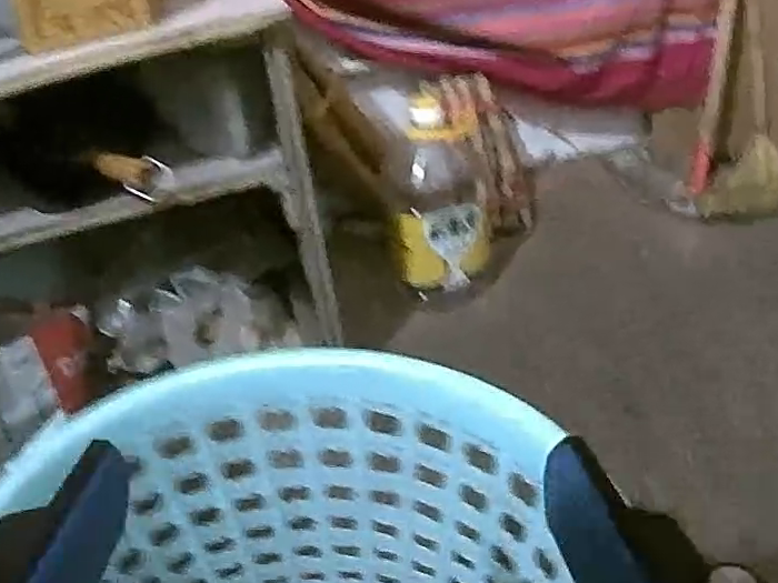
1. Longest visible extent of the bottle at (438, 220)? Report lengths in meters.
about 0.338 m
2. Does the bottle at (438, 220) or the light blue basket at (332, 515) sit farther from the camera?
the bottle
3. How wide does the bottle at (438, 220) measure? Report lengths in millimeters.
about 136 mm
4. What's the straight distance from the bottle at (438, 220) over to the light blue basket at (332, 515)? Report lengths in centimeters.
about 73.7 cm
